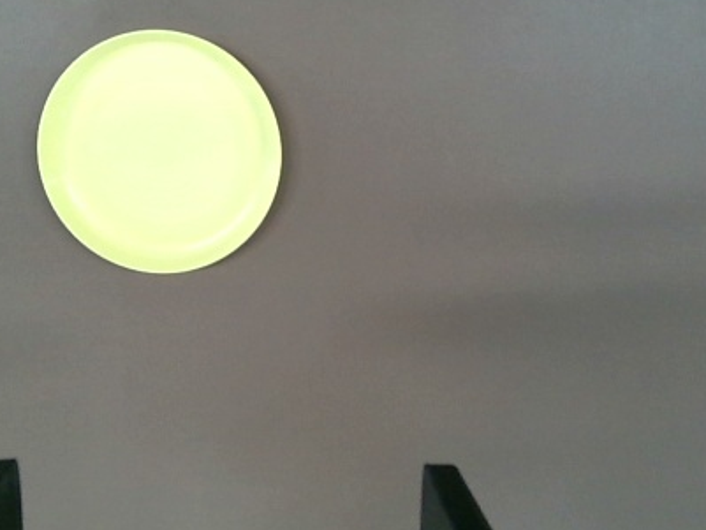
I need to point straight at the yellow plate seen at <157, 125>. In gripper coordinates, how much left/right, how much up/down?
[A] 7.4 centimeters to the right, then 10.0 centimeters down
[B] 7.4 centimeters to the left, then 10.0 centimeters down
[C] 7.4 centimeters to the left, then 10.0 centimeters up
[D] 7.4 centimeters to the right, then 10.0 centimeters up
[C] 7.4 centimeters to the left, then 10.0 centimeters up
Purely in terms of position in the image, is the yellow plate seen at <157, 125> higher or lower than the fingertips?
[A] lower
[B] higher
[B] higher
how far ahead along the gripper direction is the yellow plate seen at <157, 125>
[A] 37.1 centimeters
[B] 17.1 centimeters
[A] 37.1 centimeters
